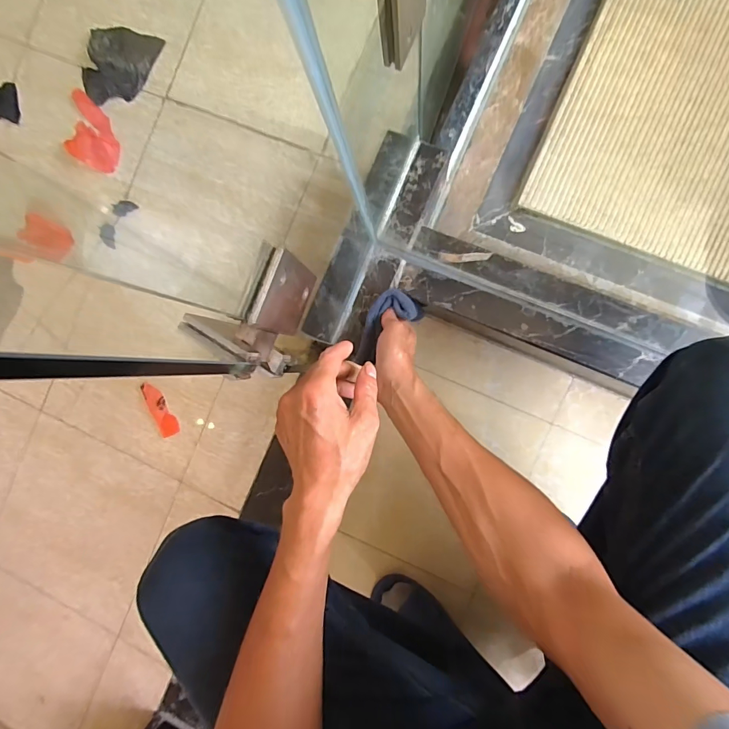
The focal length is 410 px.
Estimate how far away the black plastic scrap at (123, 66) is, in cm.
69.4
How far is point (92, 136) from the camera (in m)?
0.690
